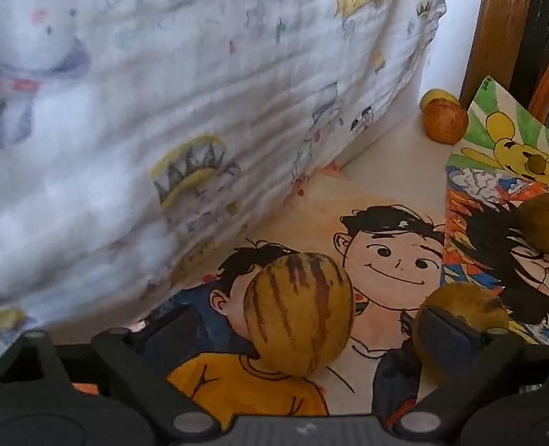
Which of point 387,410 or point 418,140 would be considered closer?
point 387,410

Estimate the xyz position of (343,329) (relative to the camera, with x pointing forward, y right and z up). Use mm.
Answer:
(154, 28, -44)

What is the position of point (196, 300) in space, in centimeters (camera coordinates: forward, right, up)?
(19.2, -4.0, -4.0)

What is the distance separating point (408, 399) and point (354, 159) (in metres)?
0.263

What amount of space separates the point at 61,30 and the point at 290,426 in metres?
0.093

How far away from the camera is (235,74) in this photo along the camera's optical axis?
4.99 inches

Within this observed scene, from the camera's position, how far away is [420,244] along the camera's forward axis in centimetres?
27.3

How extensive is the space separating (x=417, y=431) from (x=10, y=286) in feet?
0.313

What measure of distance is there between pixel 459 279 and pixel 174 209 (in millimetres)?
201

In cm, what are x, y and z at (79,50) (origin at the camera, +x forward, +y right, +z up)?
(7.5, -4.6, 3.9)

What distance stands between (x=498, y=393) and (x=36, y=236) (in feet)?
0.373

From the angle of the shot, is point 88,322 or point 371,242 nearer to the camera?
point 88,322

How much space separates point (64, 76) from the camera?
75 millimetres

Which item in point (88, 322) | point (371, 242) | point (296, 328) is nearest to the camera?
point (88, 322)

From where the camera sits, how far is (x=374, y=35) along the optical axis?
0.216m

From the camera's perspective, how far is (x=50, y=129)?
0.254 feet

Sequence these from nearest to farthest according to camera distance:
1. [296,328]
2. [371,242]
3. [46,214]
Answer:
[46,214] < [296,328] < [371,242]

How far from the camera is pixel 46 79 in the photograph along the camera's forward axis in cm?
7.1

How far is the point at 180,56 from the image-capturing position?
0.103 metres

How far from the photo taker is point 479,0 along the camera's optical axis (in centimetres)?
45.8

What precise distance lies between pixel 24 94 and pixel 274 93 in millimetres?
106

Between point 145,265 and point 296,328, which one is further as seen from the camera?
point 296,328

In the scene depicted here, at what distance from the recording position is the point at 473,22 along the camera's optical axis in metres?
0.481
